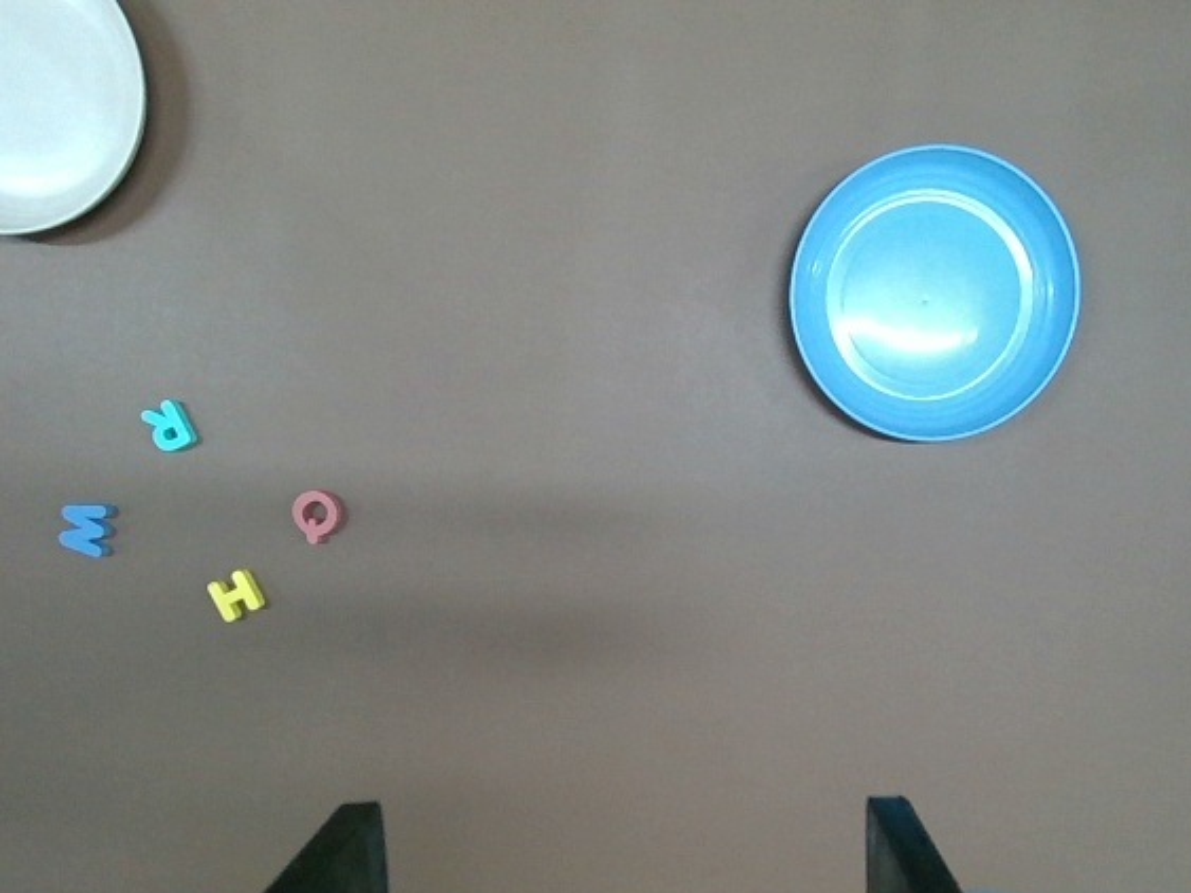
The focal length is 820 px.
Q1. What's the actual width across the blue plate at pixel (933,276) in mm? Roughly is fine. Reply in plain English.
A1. Edge to edge, the blue plate at pixel (933,276) spans 198 mm.

